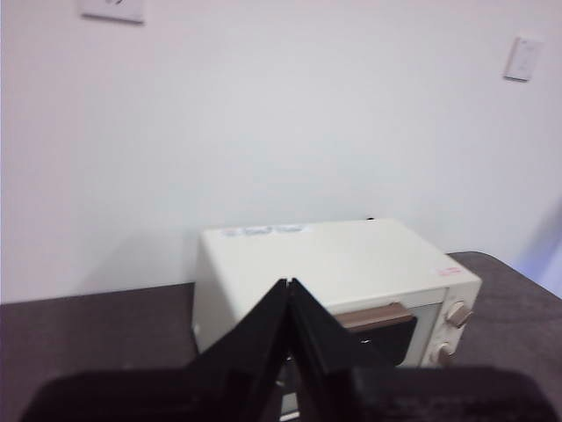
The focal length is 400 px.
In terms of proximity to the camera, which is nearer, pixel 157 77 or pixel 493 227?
pixel 157 77

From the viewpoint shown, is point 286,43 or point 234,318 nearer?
point 234,318

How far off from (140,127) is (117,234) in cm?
20.2

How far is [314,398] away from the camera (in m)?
0.083

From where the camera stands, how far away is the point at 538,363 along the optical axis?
73.3cm

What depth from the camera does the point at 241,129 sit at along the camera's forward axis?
731 mm

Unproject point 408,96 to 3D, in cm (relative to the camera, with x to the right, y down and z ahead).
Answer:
(25.5, -24.2, 84.1)

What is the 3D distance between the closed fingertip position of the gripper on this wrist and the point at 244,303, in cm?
33.3

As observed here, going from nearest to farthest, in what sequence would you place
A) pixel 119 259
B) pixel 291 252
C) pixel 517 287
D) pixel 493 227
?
pixel 291 252
pixel 119 259
pixel 517 287
pixel 493 227

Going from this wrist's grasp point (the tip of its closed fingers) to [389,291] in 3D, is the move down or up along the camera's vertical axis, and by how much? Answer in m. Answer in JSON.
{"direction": "down", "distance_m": 0.071}

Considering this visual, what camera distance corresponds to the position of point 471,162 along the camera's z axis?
99.4cm

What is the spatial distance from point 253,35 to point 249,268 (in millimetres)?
403

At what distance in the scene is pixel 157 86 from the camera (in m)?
0.648

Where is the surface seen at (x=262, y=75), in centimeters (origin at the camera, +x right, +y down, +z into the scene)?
(-4.5, -24.1, 70.5)

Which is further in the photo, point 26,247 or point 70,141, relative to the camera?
point 26,247

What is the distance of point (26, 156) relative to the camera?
0.617 m

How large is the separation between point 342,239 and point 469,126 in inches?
20.76

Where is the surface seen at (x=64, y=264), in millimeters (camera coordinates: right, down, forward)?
(-395, 94, 711)

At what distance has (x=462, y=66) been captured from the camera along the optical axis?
0.863 meters

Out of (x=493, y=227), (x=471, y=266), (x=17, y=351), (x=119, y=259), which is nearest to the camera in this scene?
(x=17, y=351)

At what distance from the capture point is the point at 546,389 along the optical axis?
0.675 m

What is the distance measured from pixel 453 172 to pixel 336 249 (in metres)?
0.538

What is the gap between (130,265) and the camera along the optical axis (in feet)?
2.498

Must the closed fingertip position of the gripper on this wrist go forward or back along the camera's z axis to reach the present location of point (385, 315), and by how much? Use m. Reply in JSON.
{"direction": "forward", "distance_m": 0.360}

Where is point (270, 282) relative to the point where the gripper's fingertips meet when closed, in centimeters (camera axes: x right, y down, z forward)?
(-2.2, 5.8, 36.5)

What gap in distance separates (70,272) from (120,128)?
0.924 feet

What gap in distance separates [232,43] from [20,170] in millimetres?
391
